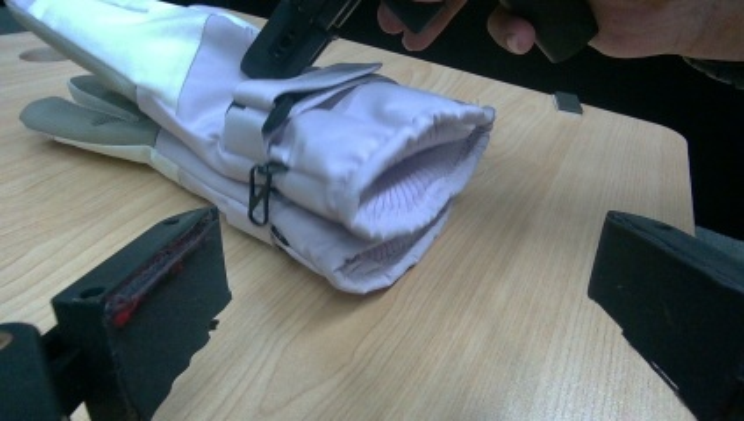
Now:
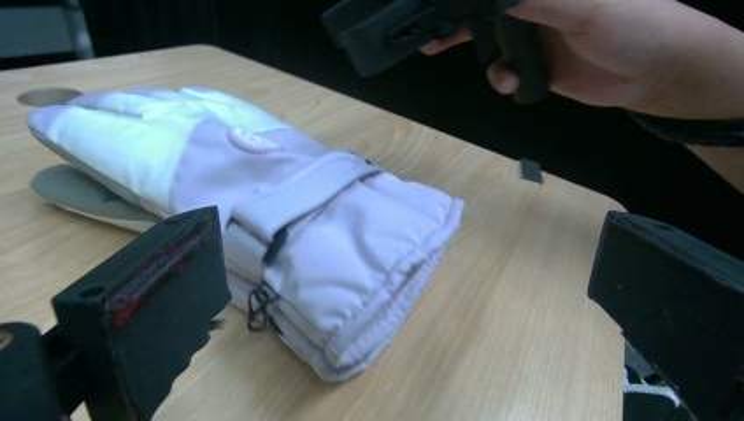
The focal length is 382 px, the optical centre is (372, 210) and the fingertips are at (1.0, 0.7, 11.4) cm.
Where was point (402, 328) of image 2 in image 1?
[429, 251]
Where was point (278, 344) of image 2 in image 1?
[286, 261]
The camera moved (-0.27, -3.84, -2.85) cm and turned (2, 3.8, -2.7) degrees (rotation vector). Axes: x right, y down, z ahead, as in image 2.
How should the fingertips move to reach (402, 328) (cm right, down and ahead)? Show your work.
In image 1: (429, 251)
Lens distortion: small
Corrected for the turn = (429, 251) rotated by (-2, -3.8, 2.7) degrees = (401, 266)
Disparity in y = 266 - 328 = -62 px
Pixels from centre = 266 - 210 = 56 px
Depth = (focal length × move down - pixels from centre × move ahead) / disparity = (382 × (-3.84) - 56 × (-2.85)) / (-62) = (-1466.88 - (-159.6)) / (-62) = -1307.28 / (-62) = 21.1 cm
Right of the camera = (x - centre x) × depth / focal length = (402 - 372) × 21.1 / 382 = 1.7 cm
Down from the camera = (y - centre y) × depth / focal length = (328 - 210) × 21.1 / 382 = 6.5 cm
Offset = (right, down, depth) - fingertips = (1.7, 6.5, 21.1) - (1.0, 0.7, 11.4) = (0.7, 5.8, 9.7) cm
Between the fingers? no
